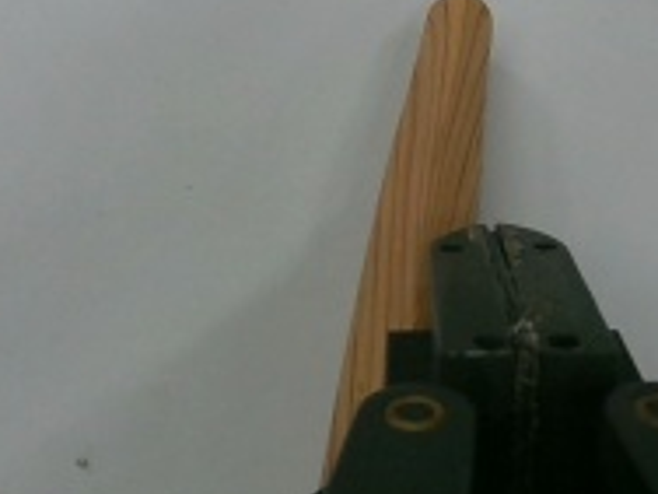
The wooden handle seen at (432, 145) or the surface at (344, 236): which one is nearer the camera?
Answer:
wooden handle seen at (432, 145)
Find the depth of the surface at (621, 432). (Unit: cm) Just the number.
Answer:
6.6
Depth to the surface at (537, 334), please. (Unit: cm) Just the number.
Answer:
7.8
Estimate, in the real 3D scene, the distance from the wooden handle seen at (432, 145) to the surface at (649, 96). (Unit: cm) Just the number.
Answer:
5.3
